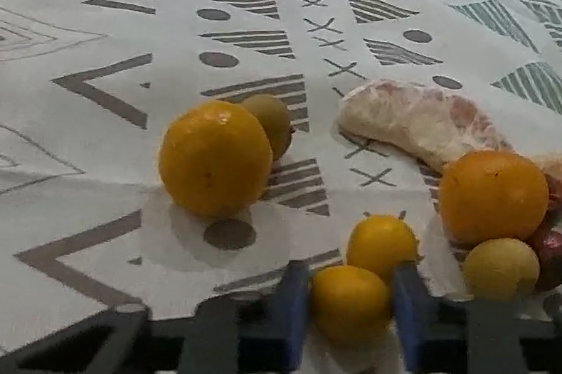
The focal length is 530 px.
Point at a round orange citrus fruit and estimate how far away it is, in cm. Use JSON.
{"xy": [350, 301], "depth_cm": 15.1}
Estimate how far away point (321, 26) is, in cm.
29.6
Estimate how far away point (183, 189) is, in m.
0.167
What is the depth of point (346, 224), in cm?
19.9
